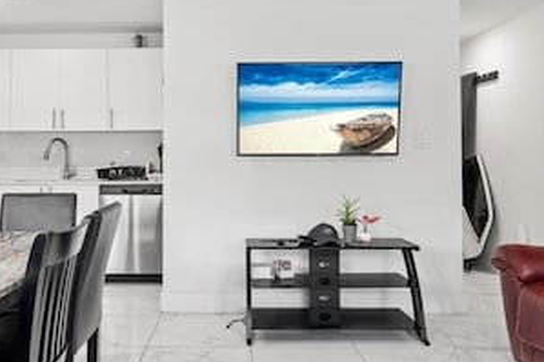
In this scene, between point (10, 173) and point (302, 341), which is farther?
point (10, 173)

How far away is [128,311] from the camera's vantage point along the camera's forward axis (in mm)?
3968

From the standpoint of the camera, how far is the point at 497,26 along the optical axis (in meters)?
5.36

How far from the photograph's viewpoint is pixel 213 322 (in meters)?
3.77

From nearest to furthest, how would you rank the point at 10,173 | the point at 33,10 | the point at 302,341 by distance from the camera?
the point at 302,341 < the point at 33,10 < the point at 10,173

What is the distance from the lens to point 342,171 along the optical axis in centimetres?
406

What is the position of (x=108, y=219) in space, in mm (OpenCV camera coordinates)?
(-571, 130, 1858)

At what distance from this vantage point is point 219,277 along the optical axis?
4005 mm

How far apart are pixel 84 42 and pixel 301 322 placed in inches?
145

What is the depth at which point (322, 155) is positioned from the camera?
4004 millimetres

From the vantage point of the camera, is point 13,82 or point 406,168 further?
point 13,82

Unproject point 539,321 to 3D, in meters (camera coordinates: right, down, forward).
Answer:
(1.18, 0.62, 2.65)

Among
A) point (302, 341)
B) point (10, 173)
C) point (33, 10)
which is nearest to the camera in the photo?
point (302, 341)

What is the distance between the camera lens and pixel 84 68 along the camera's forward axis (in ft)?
16.6

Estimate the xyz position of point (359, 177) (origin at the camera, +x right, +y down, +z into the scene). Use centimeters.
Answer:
(61, -4, 406)

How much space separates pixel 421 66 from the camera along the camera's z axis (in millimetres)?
4068

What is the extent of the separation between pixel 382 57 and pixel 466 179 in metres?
2.41

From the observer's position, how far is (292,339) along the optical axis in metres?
3.53

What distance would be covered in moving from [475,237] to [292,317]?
2780mm

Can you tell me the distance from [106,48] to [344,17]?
2.64m

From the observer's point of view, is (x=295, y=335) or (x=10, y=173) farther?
(x=10, y=173)

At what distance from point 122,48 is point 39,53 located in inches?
32.6

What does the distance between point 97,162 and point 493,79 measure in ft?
13.1
